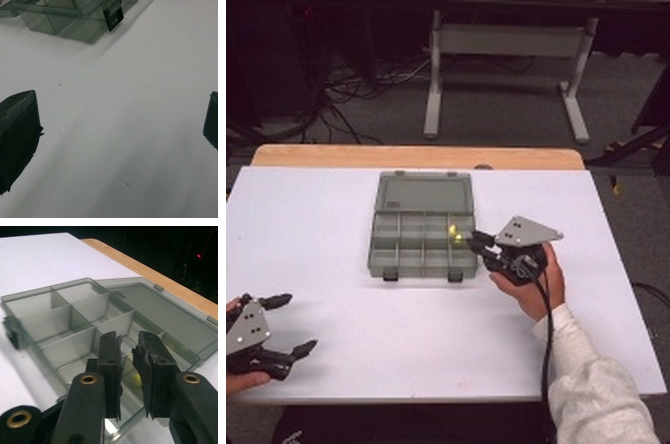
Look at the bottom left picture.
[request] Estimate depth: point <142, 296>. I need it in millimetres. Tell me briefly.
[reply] Somewhere near 347 mm.
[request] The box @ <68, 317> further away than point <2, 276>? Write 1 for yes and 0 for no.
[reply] 0
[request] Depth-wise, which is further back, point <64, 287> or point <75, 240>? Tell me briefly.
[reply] Point <75, 240> is more distant.
